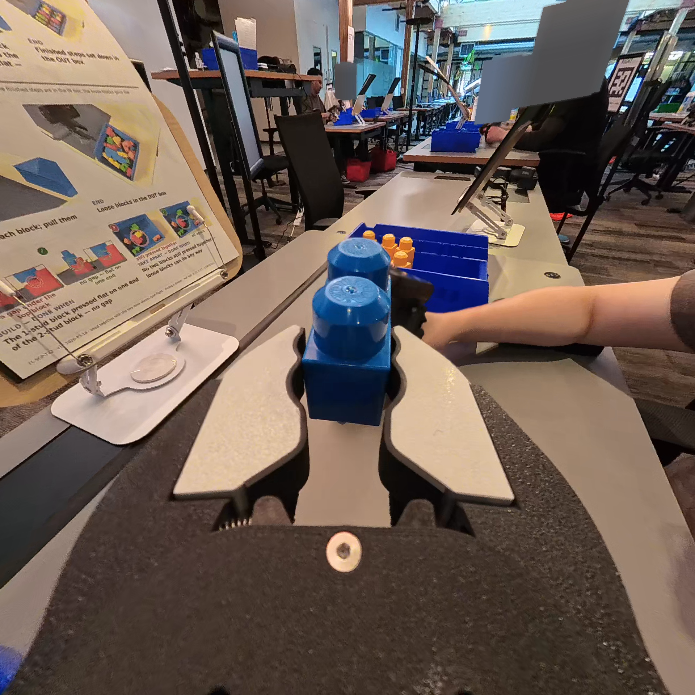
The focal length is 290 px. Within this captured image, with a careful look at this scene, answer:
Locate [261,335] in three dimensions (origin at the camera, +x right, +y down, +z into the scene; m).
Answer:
(-0.156, -0.023, 0.528)

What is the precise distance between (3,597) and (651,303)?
2.504 ft

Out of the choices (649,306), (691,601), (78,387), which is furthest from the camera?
(78,387)

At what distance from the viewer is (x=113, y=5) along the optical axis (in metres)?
3.48

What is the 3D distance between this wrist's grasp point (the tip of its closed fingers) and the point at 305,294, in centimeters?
51.4

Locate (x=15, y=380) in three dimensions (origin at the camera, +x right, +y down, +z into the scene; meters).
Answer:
(-0.278, 0.027, 0.244)

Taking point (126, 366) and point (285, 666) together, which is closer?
point (285, 666)

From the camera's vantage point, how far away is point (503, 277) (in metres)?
0.70

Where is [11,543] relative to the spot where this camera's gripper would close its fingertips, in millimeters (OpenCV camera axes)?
(-321, 196, 135)

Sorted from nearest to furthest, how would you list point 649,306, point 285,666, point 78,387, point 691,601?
point 285,666
point 691,601
point 649,306
point 78,387

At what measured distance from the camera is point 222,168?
230.8cm

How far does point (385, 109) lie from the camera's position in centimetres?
476.9

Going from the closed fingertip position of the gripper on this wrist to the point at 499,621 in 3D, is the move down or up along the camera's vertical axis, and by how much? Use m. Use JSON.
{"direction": "down", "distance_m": 0.048}

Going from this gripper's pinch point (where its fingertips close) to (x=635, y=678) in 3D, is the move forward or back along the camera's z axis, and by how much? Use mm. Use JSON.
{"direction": "back", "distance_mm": 104}

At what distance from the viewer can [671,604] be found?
246 mm

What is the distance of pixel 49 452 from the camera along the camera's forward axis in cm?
35.2

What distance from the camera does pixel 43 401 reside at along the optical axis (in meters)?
1.33

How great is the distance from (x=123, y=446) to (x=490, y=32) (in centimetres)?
771.3

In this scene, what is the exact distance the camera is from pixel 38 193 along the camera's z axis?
0.857 ft

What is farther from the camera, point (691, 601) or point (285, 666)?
point (691, 601)

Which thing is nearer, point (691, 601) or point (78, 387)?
point (691, 601)

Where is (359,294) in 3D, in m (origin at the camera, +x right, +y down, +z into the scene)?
(0.004, -0.018, 0.099)

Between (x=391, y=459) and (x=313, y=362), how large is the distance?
0.04 meters

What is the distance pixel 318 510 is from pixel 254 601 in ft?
0.95

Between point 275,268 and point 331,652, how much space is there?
2.471 feet

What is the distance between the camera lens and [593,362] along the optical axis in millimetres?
473

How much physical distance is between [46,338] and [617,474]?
60.0 centimetres
